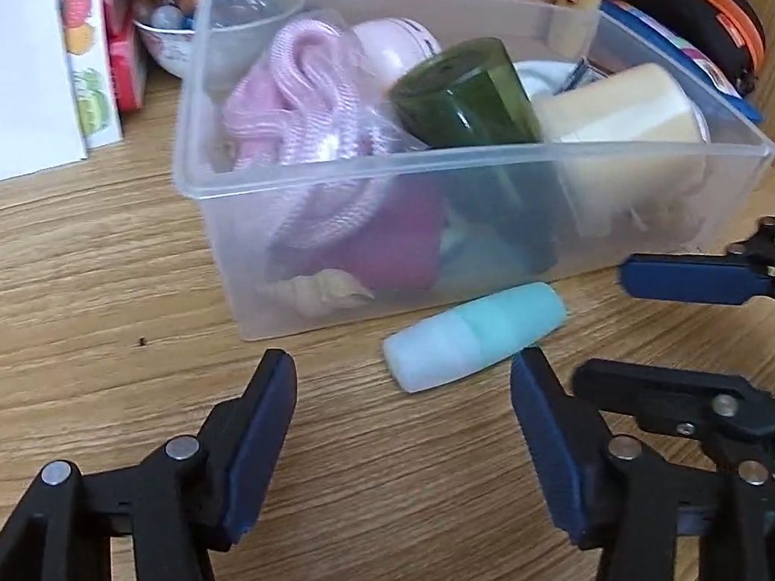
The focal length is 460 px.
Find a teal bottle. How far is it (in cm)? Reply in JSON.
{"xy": [475, 335], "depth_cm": 15.0}
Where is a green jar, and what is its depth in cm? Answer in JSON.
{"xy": [466, 96], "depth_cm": 13.1}
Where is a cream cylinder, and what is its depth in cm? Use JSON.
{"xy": [623, 118], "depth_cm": 15.8}
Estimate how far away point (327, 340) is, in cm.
15.5
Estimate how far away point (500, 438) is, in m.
0.138
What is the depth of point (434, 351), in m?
0.145
